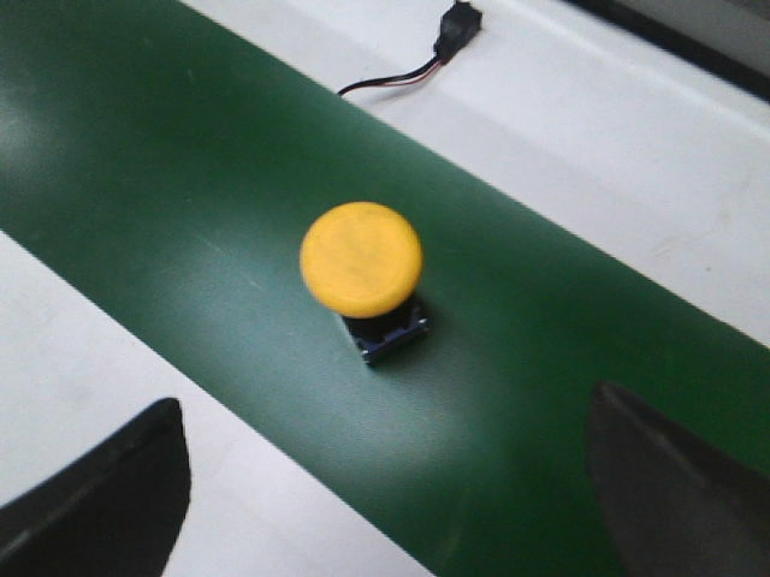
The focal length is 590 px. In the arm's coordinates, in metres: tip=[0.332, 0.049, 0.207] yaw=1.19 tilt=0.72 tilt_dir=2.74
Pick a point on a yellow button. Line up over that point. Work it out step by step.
Yellow button: at (362, 251)
Going straight down, the gripper lands at: (392, 468)
Gap right in the image: about -0.007 m
Gap up in the image: about 0.055 m
Image right, in the arm's axes = (cos(yaw), sin(yaw)) = (cos(1.19), sin(1.19)) = (0.372, 0.928)
Image up, in the arm's axes = (-sin(yaw), cos(yaw)) = (-0.928, 0.372)
Move = gap right * image right + gap up * image up = -0.007 * (0.372, 0.928) + 0.055 * (-0.928, 0.372) = (-0.054, 0.014) m
Goal = tip + move = (0.332, 0.049) + (-0.054, 0.014) = (0.278, 0.063) m
Length of the move = sqrt((-0.054)^2 + 0.014^2) = 0.056 m
Lined up before the move (within 0.02 m)? 0.056 >= 0.02, so no
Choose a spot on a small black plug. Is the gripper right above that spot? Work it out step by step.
Small black plug: at (461, 23)
Going straight down, the gripper lands at: (392, 468)
Gap right in the image: about 0.050 m
Gap up in the image: about 0.267 m
Image right, in the arm's axes = (cos(yaw), sin(yaw)) = (cos(1.19), sin(1.19)) = (0.372, 0.928)
Image up, in the arm's axes = (-sin(yaw), cos(yaw)) = (-0.928, 0.372)
Move = gap right * image right + gap up * image up = 0.050 * (0.372, 0.928) + 0.267 * (-0.928, 0.372) = (-0.229, 0.146) m
Goal = tip + move = (0.332, 0.049) + (-0.229, 0.146) = (0.103, 0.195) m
Length of the move = sqrt((-0.229)^2 + 0.146^2) = 0.272 m
Lined up (within 0.02 m)? 0.272 >= 0.02, so no
